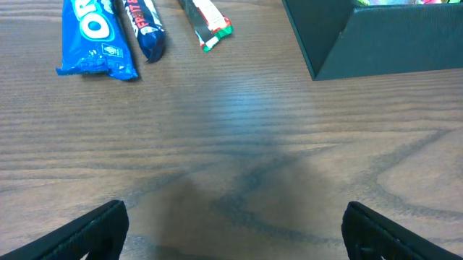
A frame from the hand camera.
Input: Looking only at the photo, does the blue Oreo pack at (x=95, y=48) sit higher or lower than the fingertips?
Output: higher
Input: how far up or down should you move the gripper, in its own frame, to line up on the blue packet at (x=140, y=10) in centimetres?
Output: up 7.7
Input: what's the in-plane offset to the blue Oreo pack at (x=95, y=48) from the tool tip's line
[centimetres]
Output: left 11.5; up 4.8
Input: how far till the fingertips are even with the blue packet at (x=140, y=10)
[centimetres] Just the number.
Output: 17.7
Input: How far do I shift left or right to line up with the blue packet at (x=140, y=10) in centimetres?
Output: left 8.7
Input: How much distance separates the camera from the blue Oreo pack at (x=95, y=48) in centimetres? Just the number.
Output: 19.5
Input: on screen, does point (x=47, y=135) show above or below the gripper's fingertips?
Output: above
